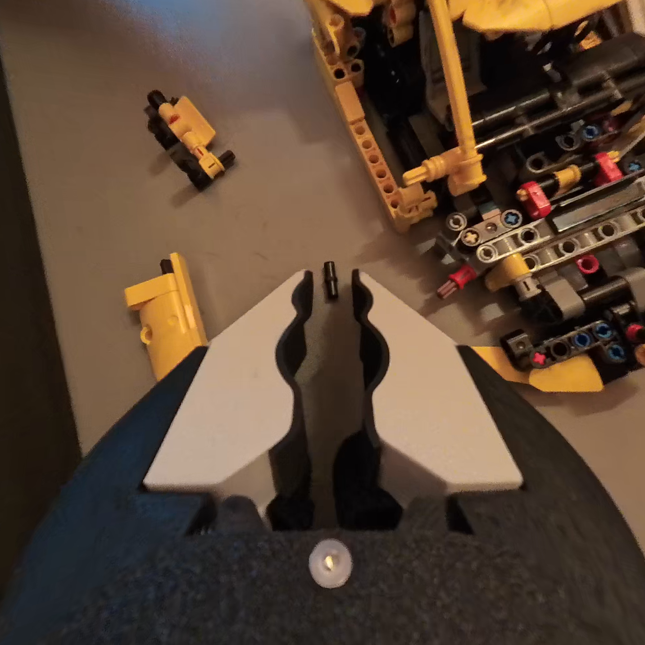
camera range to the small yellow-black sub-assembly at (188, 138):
16.7 cm.
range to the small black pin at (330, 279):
15.6 cm.
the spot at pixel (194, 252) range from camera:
16.9 cm.
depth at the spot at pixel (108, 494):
6.4 cm.
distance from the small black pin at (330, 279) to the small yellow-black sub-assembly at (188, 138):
9.4 cm.
